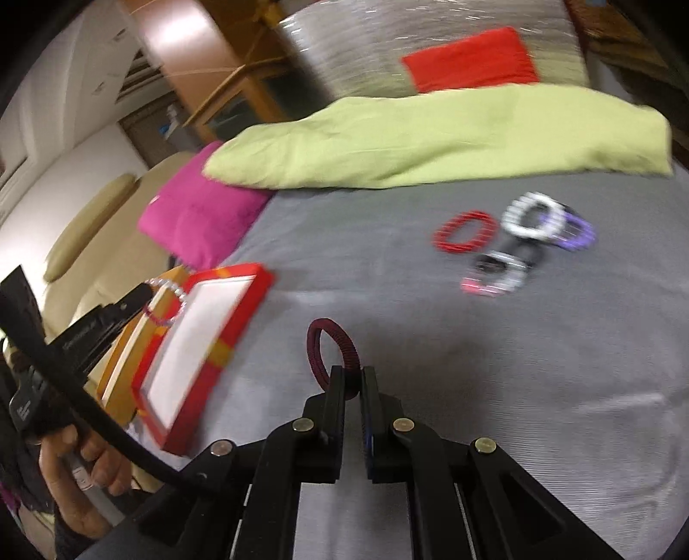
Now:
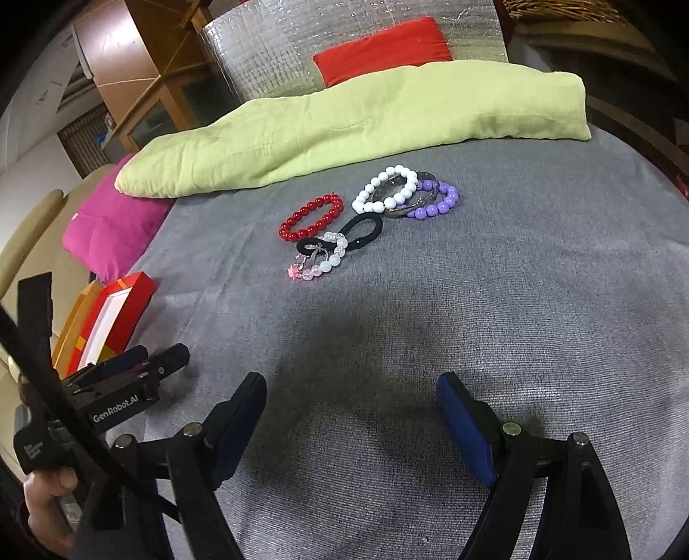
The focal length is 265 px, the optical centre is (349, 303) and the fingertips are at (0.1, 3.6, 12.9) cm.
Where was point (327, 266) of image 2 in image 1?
[509, 285]
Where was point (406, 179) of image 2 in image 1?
[548, 208]
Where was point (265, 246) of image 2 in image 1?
[417, 253]
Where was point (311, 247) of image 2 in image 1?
[484, 264]
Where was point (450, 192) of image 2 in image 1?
[586, 227]
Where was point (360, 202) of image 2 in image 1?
[513, 224]
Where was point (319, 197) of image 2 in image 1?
[466, 212]
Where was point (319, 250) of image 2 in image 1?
[494, 268]
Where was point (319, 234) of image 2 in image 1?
[482, 250]
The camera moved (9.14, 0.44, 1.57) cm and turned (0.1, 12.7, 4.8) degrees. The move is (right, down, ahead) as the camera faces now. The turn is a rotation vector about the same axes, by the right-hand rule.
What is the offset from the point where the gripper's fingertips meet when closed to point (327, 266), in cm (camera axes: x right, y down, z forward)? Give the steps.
In image 1: (509, 285)
Lens distortion: too large to triangulate
Depth ≈ 18.3 cm
Right of the camera = (x - centre x) * depth / focal length = (327 - 349) * 18.3 / 265 = -1.5 cm
Down from the camera = (y - centre y) * depth / focal length = (266 - 303) * 18.3 / 265 = -2.6 cm
Offset = (right, down, depth) - fingertips = (-1.5, -2.6, 18.3) - (0.1, 3.6, 12.9) = (-1.6, -6.2, 5.4) cm
Between the fingers? no
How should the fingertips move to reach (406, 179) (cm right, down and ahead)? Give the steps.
In image 1: (548, 208)
Lens distortion: too large to triangulate
Depth ≈ 22.5 cm
Right of the camera ≈ 5.4 cm
Down from the camera ≈ -11.6 cm
Offset = (right, down, depth) - fingertips = (5.4, -11.6, 22.5) - (0.1, 3.6, 12.9) = (5.3, -15.2, 9.6) cm
Between the fingers? no
